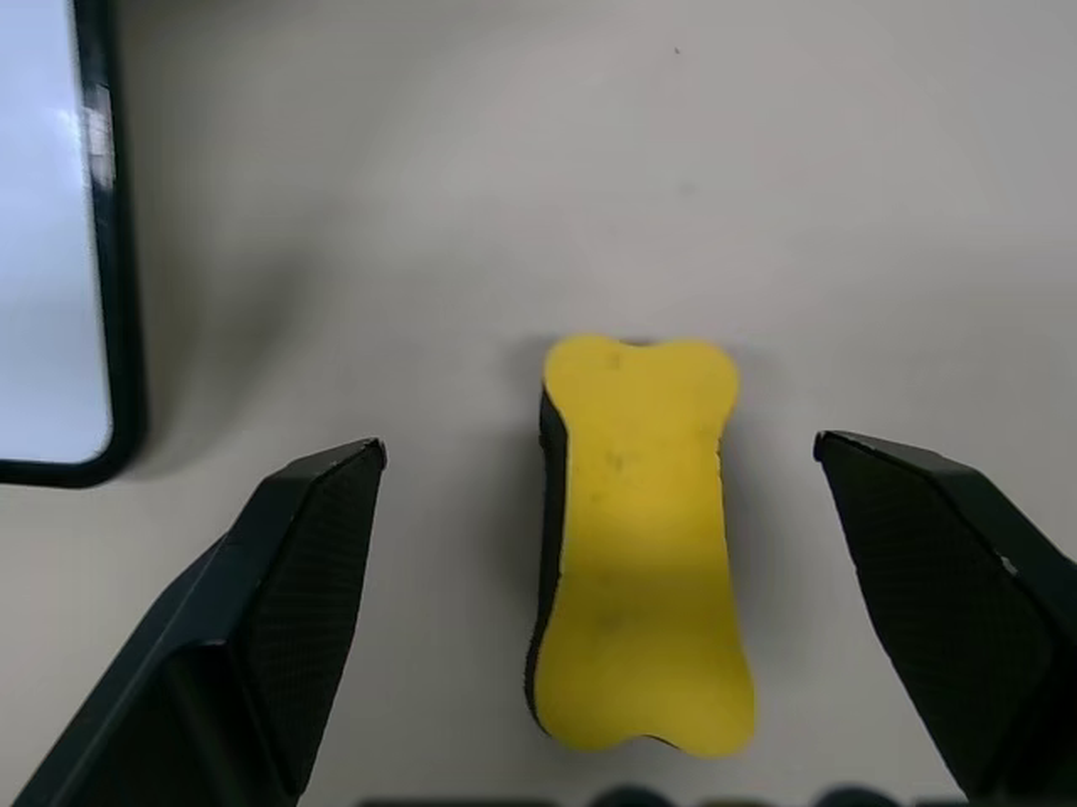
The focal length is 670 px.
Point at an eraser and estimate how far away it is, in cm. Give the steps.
Pixel: (645, 537)
Edges: (639, 736), (655, 343)
Span in the image = sqrt((655 - 639)^2 + (736 - 343)^2) = 393 px
Physical span ≈ 6.6 cm
Depth = focal length * physical span / span in the image = 670 * 6.6 / 393 = 11.3 cm
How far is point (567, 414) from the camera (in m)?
0.116
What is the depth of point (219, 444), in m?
0.122
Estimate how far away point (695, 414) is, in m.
0.118
